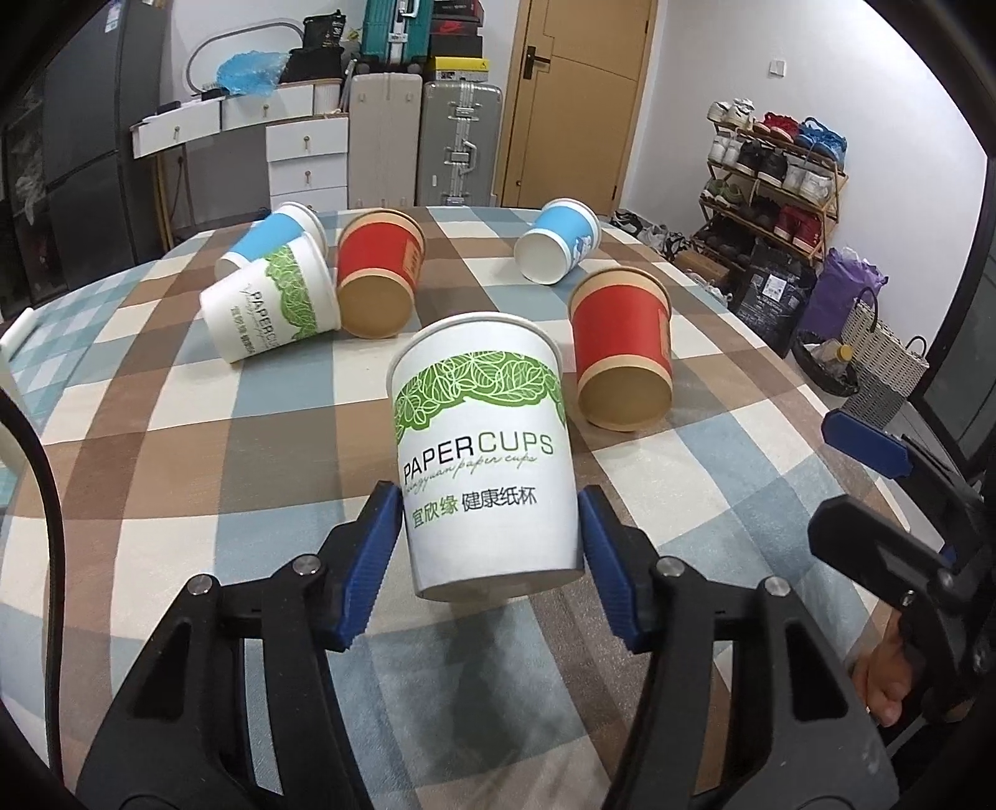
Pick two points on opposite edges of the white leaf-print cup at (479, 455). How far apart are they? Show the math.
Real size ~ 5.5 cm
Endpoints: (397, 466), (570, 445)
Size in the image = sqrt((570 - 397)**2 + (466 - 445)**2) = 174 px
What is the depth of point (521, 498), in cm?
9.8
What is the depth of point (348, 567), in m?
0.077
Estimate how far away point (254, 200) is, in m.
1.529
